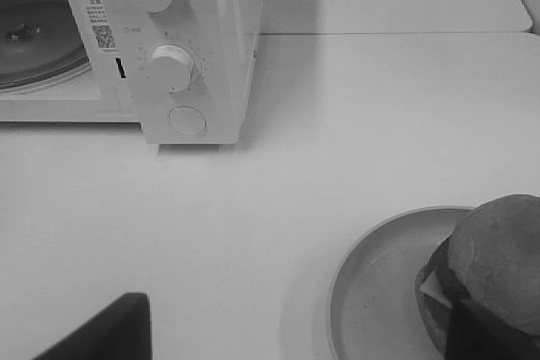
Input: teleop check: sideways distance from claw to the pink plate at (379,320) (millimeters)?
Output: right 59
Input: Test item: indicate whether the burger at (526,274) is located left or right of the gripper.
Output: right
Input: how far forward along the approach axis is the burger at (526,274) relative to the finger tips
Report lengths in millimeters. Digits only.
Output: 172
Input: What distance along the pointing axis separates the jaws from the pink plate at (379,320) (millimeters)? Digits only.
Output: 227
